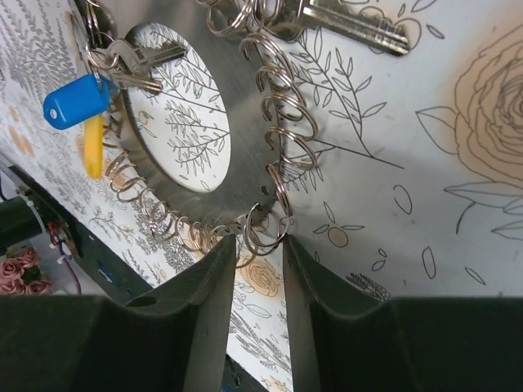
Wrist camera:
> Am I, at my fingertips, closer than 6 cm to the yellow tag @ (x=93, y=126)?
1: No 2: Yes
1: No
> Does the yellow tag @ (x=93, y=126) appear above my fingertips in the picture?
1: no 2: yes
2: yes
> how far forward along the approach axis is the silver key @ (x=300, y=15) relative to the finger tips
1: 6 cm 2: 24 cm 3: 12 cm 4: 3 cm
4: 3 cm
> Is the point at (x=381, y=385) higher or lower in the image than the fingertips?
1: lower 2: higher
1: lower
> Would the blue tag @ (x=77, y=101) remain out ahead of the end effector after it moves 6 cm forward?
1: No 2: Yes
2: Yes
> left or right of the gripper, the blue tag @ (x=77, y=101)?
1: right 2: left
2: left
